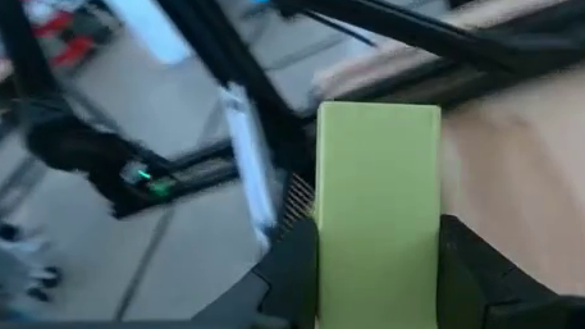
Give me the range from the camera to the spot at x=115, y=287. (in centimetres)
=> 203.8 centimetres or so.
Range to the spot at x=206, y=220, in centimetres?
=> Its depth is about 203.4 centimetres.
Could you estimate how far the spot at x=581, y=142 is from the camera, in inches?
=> 10.5 inches from the camera.
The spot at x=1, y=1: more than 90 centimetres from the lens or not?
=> No
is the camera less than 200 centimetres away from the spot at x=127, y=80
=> No
